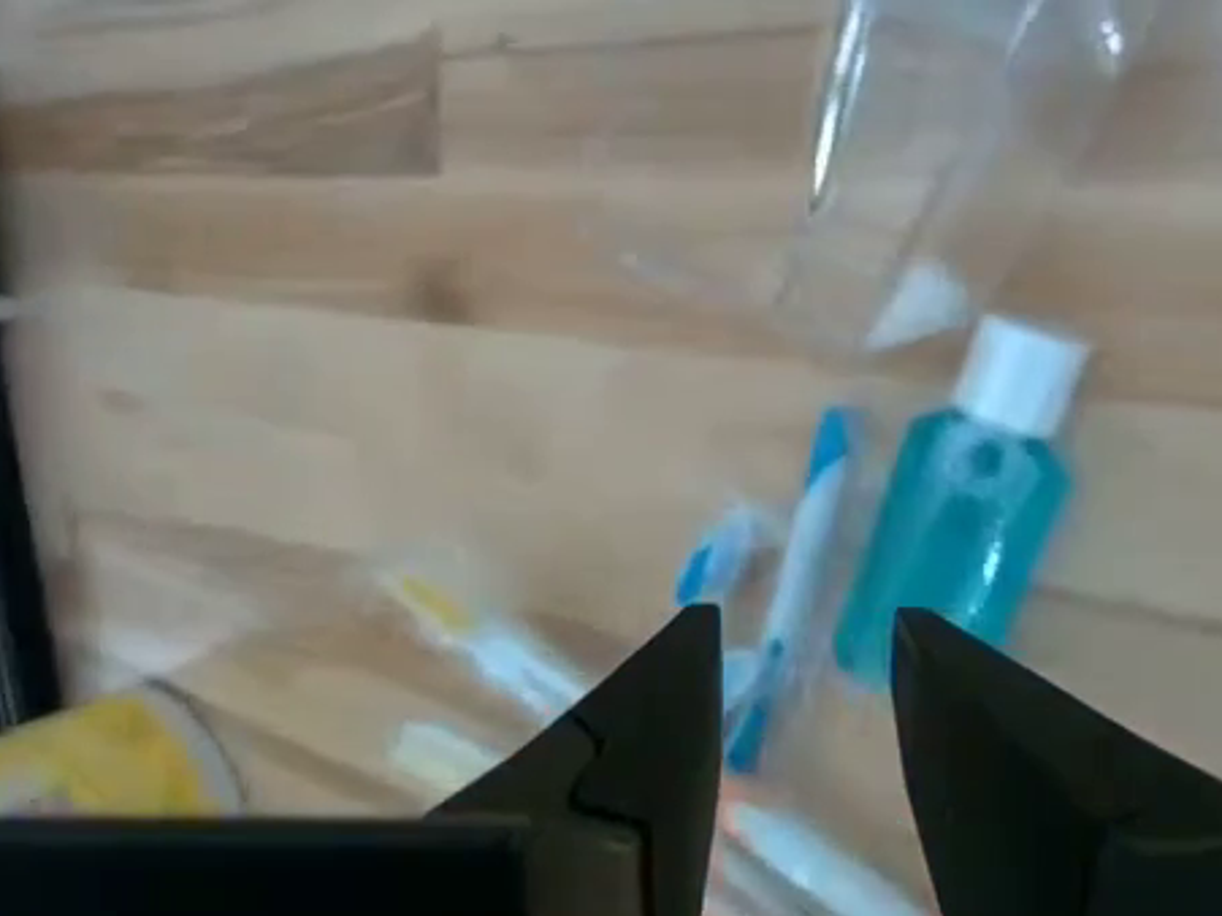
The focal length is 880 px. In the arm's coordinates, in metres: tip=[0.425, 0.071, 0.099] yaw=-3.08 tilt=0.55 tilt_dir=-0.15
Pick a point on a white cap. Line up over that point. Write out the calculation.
White cap: pixel (1028, 361)
Going straight down, the gripper lands at: (996, 484)
Offset right in the picture ≈ 0.004 m
Offset up in the picture ≈ 0.026 m
Picture right, in the arm's axes = (cos(yaw), sin(yaw)) = (cos(-3.08), sin(-3.08)) = (-0.998, -0.062)
Picture up, in the arm's axes = (-sin(yaw), cos(yaw)) = (0.062, -0.998)
Move = offset right × picture right + offset up × picture up = 0.004 × (-0.998, -0.062) + 0.026 × (0.062, -0.998) = (-0.002, -0.026) m
New position = tip + move = (0.425, 0.071) + (-0.002, -0.026) = (0.423, 0.045) m
Distance to move = √((-0.002)² + (-0.026)²) = 0.026 m
Lined up to begin with (within 0.02 m)? 0.026 ≥ 0.02, so no
